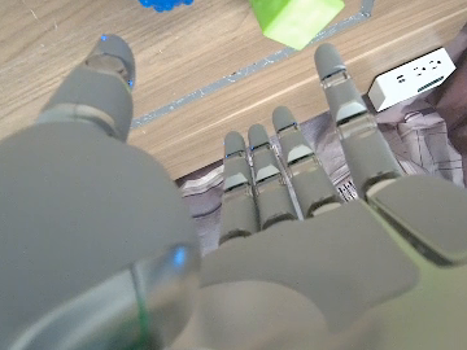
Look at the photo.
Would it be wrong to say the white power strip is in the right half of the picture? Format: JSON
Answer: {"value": "no"}
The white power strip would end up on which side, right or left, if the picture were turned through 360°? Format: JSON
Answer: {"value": "right"}
